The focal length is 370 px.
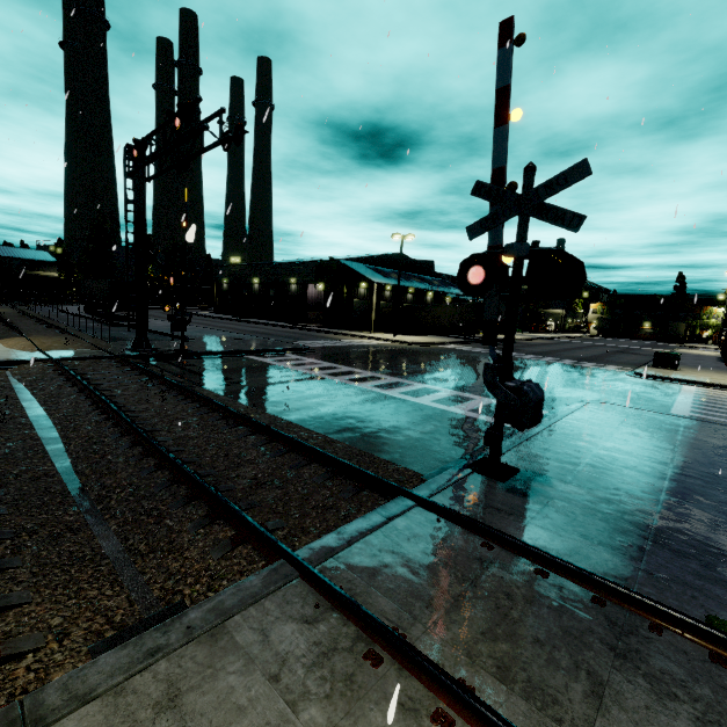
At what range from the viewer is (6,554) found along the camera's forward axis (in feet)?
13.2

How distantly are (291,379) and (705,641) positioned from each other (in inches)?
510

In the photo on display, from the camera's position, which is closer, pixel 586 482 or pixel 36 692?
pixel 36 692

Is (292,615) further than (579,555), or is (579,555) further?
(579,555)

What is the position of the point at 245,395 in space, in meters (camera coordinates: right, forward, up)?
(-3.73, 11.75, -1.03)

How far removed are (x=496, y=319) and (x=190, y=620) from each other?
5793 mm

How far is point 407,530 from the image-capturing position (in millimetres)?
4698

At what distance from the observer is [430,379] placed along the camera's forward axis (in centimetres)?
1666

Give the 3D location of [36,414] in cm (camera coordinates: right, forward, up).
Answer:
(-773, 882, -121)

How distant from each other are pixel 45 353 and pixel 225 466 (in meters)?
13.5

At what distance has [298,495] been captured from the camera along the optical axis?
5.60 metres

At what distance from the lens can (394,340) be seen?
33882 mm

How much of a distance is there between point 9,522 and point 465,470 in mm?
6469

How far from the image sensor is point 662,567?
429 cm

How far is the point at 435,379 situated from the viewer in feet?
54.9

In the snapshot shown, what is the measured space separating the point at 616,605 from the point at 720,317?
102574mm

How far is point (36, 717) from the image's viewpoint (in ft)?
7.86

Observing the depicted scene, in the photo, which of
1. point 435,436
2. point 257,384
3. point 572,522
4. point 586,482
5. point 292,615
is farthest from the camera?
point 257,384

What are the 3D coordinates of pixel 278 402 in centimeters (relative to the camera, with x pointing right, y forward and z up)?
(-254, 1121, -119)

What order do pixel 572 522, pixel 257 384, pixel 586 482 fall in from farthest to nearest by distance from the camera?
pixel 257 384 > pixel 586 482 > pixel 572 522

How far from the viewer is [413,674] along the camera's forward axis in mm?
2845

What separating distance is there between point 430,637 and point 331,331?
36838 millimetres

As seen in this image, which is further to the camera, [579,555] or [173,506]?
[173,506]
